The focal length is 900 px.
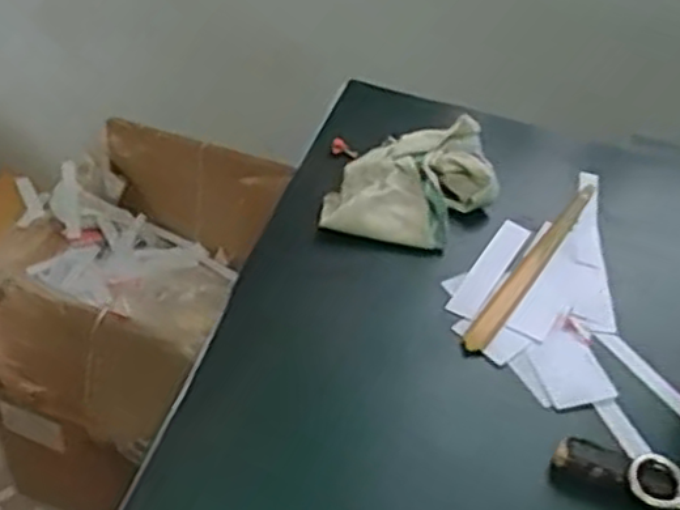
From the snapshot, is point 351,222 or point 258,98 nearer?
point 351,222

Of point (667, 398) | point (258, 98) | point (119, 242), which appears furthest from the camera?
point (258, 98)

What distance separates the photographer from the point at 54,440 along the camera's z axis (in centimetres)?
111.1

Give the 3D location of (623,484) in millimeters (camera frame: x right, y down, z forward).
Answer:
(166, 134, 530)

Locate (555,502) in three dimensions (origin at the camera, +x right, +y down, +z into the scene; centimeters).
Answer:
(12.7, 14.7, 53.5)

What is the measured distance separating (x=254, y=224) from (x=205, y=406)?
695 mm

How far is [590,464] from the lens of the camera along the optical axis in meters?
0.539

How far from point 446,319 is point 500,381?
5.7cm

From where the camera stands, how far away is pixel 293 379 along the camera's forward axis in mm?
572

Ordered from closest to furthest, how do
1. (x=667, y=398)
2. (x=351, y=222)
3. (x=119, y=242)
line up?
(x=667, y=398)
(x=351, y=222)
(x=119, y=242)

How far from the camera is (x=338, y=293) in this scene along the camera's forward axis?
0.631 meters

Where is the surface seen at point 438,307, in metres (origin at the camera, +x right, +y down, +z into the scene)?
(0.069, 0.037, 0.628)

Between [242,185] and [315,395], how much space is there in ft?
2.200

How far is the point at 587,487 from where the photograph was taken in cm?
53.6

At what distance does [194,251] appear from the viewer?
1269 millimetres

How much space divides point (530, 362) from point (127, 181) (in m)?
0.790

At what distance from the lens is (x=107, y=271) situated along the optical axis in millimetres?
1233

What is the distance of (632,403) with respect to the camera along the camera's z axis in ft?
1.925

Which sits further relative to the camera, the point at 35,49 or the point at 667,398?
the point at 35,49

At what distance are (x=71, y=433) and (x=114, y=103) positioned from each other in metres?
0.630

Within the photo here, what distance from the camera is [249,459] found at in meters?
0.532

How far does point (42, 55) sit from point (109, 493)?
2.517 ft
